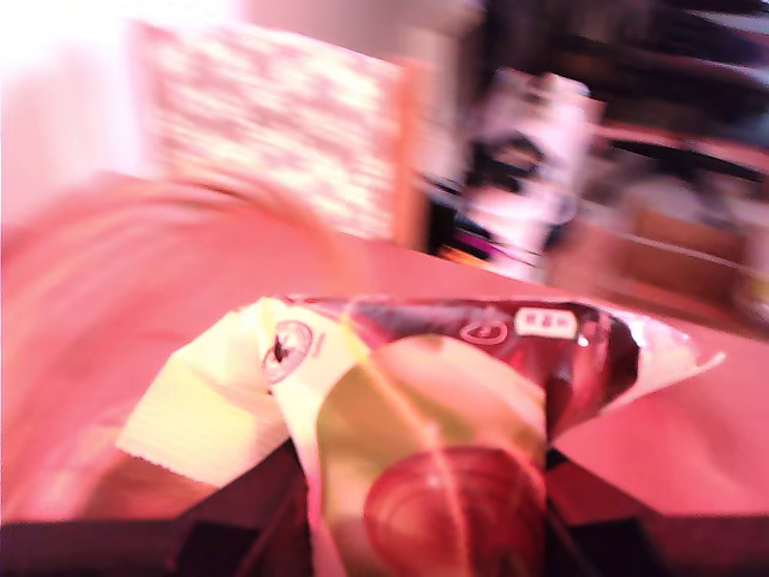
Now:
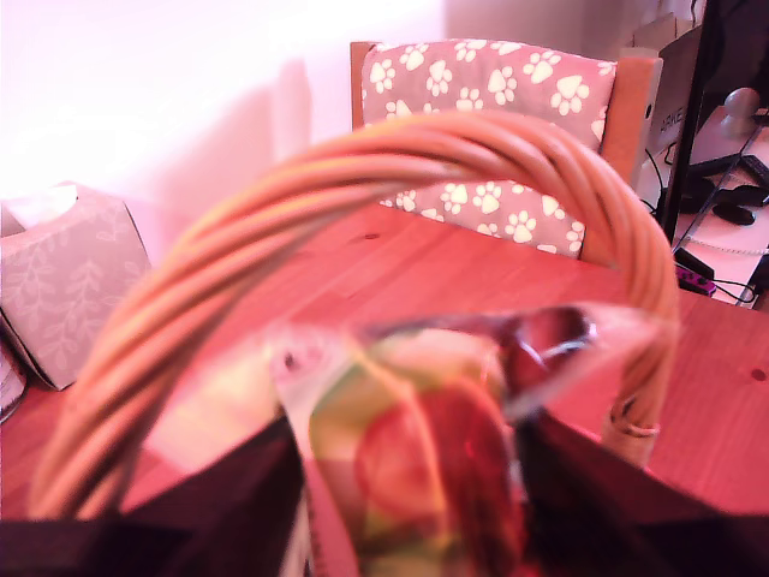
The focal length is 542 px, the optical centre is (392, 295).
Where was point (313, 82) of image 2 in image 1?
[97, 61]
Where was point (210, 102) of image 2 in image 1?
out of view
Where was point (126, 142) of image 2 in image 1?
out of view
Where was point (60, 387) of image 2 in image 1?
out of view
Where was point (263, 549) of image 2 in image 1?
on the gripper
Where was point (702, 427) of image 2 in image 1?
hidden
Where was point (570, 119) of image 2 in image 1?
[360, 116]
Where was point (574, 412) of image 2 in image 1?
hidden
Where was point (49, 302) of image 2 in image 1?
out of view
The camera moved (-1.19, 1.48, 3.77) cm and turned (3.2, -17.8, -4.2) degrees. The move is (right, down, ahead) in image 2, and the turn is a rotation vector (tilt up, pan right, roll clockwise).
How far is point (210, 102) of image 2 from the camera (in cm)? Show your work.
In image 1: out of view, so can't triangulate
Depth by eye ≈ 58.3 cm
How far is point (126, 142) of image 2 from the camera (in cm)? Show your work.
In image 1: out of view, so can't triangulate
Depth by eye ≈ 53.1 cm
